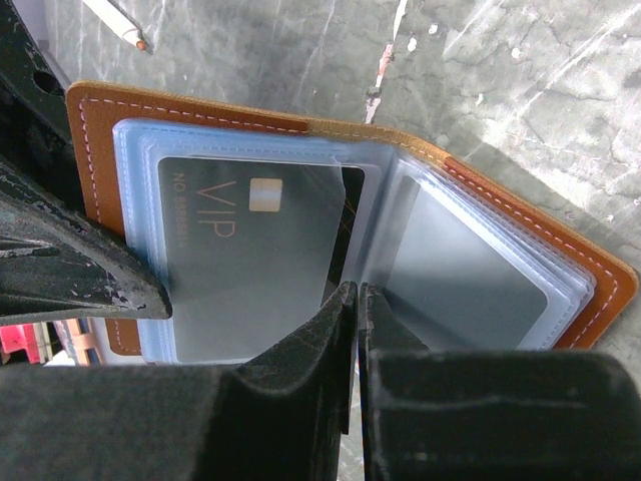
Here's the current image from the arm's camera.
Query: One statement says the card holder at x=104, y=104 is right of the image centre; another says it is left. Which should be accepted, the second or the first?
Result: the second
Query: For the card holder at x=104, y=104 to come late in a sideways sweep across the picture, which side should the sweep start on, right or left?
Result: right
